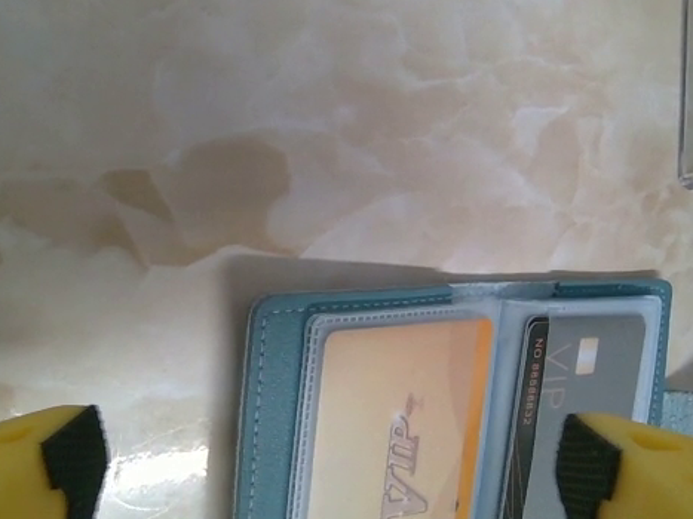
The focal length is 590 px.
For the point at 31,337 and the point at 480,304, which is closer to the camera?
the point at 31,337

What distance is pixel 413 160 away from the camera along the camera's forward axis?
148 millimetres

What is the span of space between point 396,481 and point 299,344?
0.151ft

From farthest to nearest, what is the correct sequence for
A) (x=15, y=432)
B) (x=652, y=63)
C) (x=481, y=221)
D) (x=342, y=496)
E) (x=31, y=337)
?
(x=652, y=63) → (x=481, y=221) → (x=342, y=496) → (x=31, y=337) → (x=15, y=432)

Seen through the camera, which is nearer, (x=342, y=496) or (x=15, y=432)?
(x=15, y=432)

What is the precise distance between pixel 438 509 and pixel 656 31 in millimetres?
162

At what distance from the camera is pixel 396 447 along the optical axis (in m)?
0.146

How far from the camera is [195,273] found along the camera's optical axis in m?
0.125

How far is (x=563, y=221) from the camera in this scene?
0.180 meters

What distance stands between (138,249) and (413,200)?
0.069 metres

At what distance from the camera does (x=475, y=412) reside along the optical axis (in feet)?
0.522

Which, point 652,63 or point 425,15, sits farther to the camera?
point 652,63

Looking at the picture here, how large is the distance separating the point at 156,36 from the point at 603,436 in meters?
0.105

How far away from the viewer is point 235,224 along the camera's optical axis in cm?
12.7

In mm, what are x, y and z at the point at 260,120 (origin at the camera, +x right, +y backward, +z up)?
(-19, -126, 30)

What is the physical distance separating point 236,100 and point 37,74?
39mm

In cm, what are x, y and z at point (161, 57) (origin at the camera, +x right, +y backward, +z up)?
(-3.7, -11.3, 4.0)

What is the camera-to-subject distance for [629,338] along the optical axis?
188 millimetres

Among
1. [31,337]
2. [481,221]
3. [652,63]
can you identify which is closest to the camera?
[31,337]

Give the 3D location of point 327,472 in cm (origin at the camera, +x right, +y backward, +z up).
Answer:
(-0.5, -13.6, -4.9)

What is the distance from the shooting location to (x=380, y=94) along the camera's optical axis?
0.140 metres

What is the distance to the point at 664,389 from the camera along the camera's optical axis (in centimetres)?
21.3

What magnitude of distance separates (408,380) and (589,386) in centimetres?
6.9
